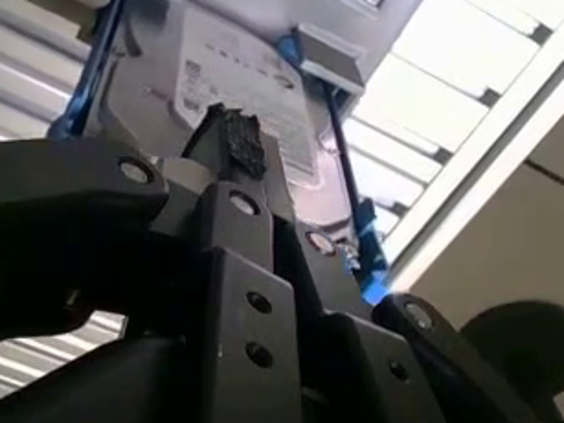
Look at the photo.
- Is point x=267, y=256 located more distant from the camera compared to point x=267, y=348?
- Yes
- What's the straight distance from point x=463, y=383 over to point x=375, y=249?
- 14.3 cm
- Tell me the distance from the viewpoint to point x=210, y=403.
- 7.1 cm
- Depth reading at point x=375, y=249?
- 25.0 cm
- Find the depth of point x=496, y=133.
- 39.8 cm
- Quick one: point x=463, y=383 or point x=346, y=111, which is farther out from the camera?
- Point x=346, y=111
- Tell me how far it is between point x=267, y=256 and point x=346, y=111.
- 22.8 cm
